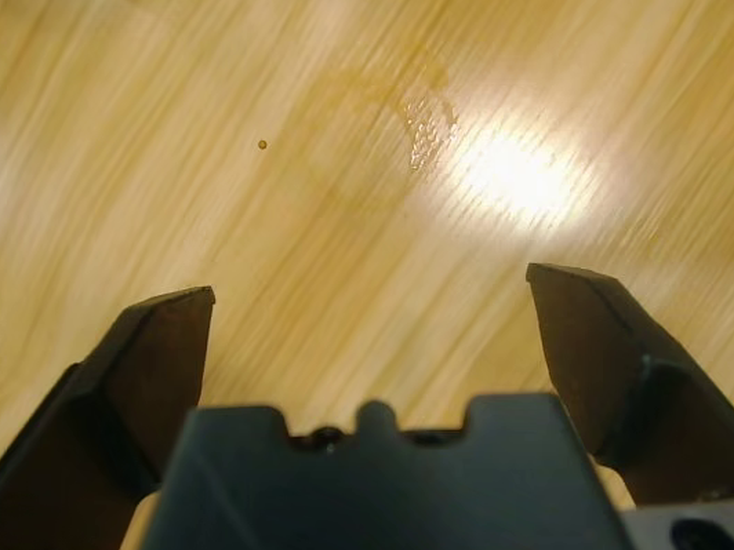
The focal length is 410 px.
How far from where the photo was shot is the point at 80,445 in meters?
0.069

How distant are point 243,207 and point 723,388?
0.243 m

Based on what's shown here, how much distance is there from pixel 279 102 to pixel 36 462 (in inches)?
6.31

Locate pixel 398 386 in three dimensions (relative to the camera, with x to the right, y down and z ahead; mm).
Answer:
(15, 53, 188)

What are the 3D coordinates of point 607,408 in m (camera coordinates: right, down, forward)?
(0.048, 0.027, 0.079)

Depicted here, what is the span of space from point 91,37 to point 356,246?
0.464 ft

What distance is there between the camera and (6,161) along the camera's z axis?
0.592 feet

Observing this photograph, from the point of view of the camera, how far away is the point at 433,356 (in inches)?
7.41

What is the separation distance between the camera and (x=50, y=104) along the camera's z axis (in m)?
0.180

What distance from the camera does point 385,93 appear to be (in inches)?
7.24

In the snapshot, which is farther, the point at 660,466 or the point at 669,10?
the point at 669,10

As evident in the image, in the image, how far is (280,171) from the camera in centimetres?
18.4

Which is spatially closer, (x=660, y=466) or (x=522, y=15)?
(x=660, y=466)

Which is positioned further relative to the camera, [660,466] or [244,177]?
[244,177]

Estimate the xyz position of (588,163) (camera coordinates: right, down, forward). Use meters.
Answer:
(0.099, -0.050, 0.187)

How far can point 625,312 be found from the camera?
0.267ft

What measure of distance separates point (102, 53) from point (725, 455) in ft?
0.784

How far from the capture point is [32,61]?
0.179 metres

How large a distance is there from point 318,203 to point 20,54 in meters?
0.141

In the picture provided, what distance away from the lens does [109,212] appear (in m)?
0.183

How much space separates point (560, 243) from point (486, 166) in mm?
49
